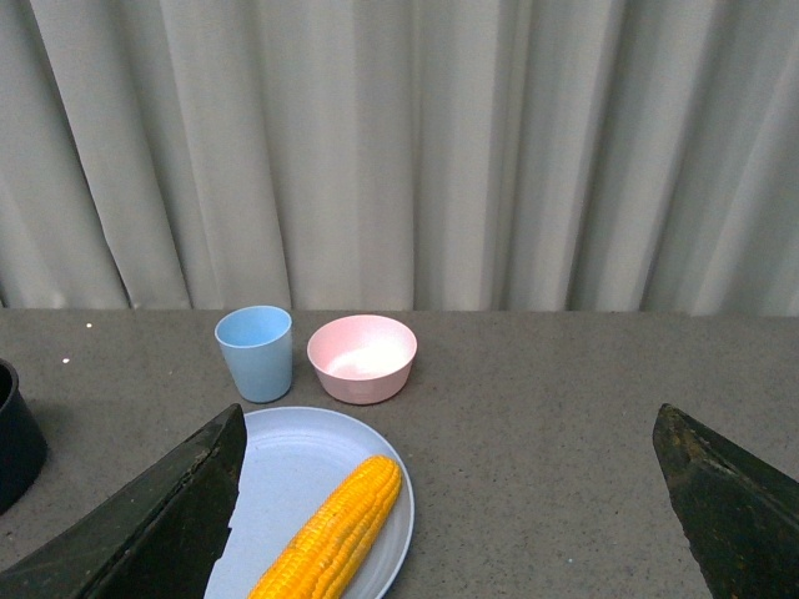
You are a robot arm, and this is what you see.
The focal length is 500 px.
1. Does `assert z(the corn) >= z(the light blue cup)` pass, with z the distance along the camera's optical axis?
no
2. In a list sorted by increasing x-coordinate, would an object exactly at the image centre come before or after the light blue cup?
after
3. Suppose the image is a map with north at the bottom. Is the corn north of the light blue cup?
yes
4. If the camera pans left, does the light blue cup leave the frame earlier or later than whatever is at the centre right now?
later
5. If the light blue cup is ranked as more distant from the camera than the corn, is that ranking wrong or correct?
correct
